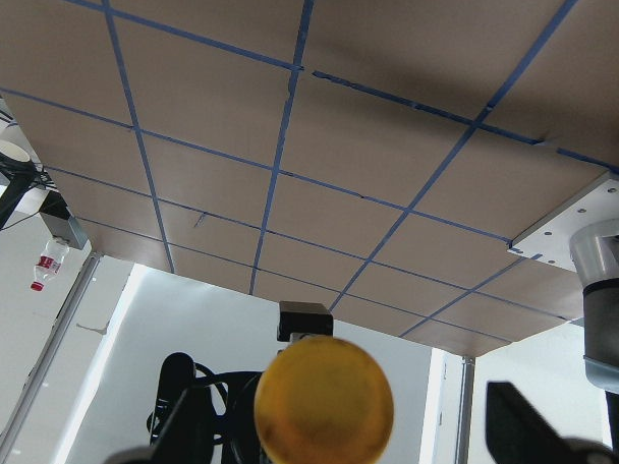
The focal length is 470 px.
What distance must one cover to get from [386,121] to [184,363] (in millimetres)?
438

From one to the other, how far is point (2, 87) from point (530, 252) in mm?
935

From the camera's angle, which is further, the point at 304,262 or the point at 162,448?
the point at 304,262

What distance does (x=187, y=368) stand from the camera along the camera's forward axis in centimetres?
32.3

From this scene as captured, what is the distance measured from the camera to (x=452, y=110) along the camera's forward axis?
593mm

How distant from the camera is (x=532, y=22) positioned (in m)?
0.465

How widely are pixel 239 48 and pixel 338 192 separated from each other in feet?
1.045

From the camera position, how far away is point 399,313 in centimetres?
129.9

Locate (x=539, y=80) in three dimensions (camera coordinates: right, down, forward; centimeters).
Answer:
(25.6, -16.9, 52.4)

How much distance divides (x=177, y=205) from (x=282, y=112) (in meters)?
0.433

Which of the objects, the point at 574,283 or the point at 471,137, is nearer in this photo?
the point at 471,137

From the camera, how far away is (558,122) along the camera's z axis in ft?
1.870

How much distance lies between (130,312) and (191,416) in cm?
249.2

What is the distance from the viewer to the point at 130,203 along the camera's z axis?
1.053m

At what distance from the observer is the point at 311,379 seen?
132mm

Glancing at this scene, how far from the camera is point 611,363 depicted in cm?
62.5

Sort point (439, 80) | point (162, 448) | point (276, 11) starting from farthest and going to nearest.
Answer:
point (439, 80)
point (276, 11)
point (162, 448)

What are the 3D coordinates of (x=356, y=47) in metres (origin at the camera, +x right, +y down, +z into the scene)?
(0.054, -0.212, 0.540)

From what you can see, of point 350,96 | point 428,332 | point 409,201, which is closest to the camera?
point 350,96

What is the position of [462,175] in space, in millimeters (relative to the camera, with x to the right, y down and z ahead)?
(228, -84, 705)

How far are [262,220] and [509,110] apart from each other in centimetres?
55.0

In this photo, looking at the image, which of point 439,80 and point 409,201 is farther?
point 409,201

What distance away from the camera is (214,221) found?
104.1 centimetres
